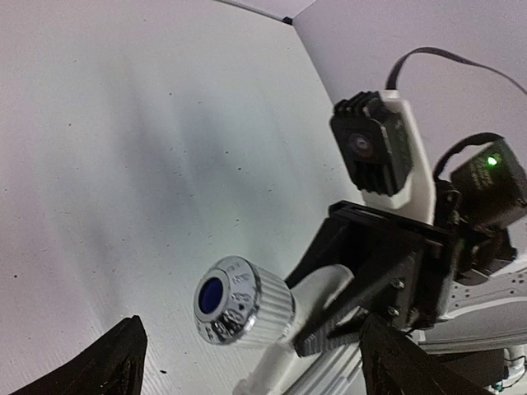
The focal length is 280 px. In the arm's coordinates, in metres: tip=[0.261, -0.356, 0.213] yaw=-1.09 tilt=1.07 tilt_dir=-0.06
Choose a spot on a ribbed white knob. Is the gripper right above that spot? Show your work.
Ribbed white knob: pixel (244, 304)
Spot straight below the gripper: (249, 333)
Error right in the picture ~ -0.004 m
Error up in the picture ~ 0.011 m
Picture right, in the arm's axes = (cos(yaw), sin(yaw)) = (cos(-1.09), sin(-1.09)) = (0.462, -0.887)
Picture up, in the arm's axes = (-sin(yaw), cos(yaw)) = (0.887, 0.462)
Move = error right * picture right + error up * picture up = -0.004 * (0.462, -0.887) + 0.011 * (0.887, 0.462) = (0.008, 0.009) m
Goal = tip + move = (0.261, -0.356) + (0.008, 0.009) = (0.269, -0.347) m
Length of the move = sqrt(0.008**2 + 0.009**2) = 0.012 m
Lined up (within 0.02 m)? 0.012 < 0.02, so yes
